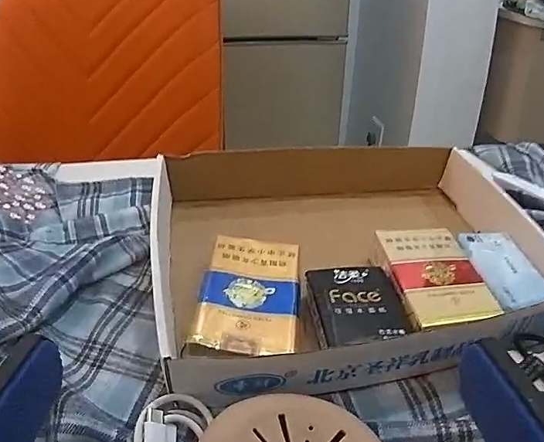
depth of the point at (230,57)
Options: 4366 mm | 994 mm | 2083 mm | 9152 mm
994 mm
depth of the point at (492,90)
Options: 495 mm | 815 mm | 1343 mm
1343 mm
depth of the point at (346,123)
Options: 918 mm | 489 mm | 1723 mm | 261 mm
1723 mm
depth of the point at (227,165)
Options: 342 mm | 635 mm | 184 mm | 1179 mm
342 mm
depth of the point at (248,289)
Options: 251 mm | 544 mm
251 mm
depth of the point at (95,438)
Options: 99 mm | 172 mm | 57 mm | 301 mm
172 mm
